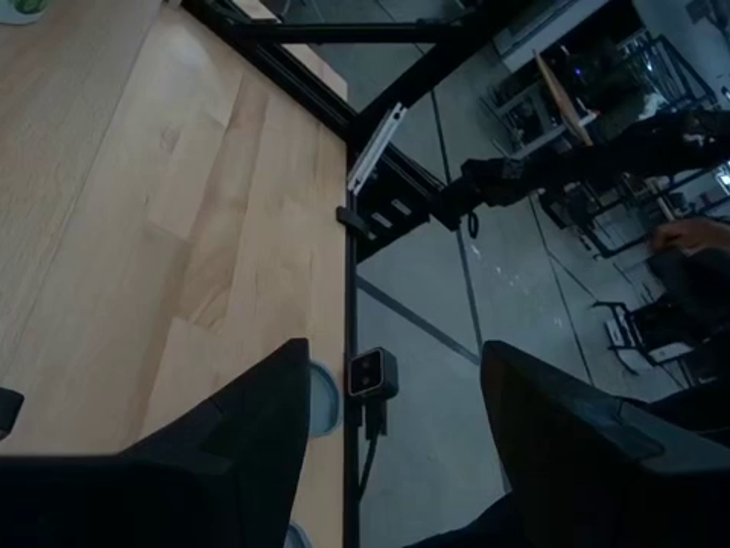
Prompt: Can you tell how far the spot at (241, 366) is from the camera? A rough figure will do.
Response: 42 cm

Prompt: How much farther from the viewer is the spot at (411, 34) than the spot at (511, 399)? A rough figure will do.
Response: 57 cm

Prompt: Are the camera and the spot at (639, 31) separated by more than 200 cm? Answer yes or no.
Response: yes

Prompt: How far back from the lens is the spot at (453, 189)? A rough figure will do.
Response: 89 cm

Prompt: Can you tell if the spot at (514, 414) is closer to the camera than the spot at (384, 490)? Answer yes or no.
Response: yes

